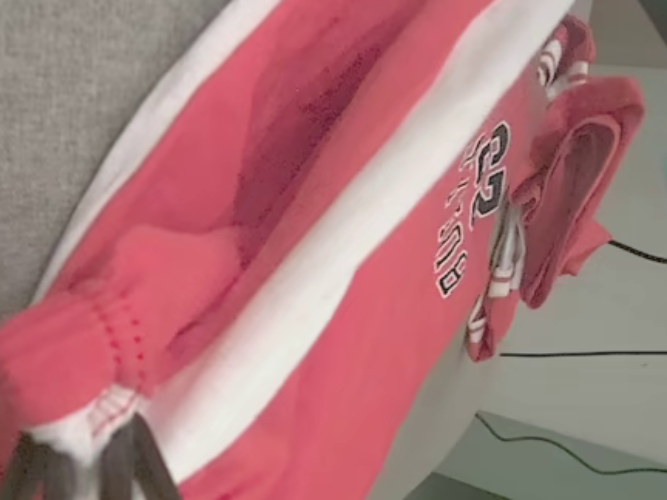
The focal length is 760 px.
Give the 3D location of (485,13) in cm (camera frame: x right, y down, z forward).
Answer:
(3.2, -5.3, 20.0)

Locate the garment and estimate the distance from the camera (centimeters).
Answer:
[331, 224], 15.0 centimeters

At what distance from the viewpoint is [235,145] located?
0.175 metres

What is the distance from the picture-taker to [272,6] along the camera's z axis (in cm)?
18.4

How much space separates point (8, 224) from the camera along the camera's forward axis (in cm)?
13.0

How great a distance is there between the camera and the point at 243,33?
175 mm

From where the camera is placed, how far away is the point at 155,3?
159 millimetres

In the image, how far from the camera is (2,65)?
12.4cm

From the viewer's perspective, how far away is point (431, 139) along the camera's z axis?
16.9 cm

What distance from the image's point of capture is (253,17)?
0.178 m
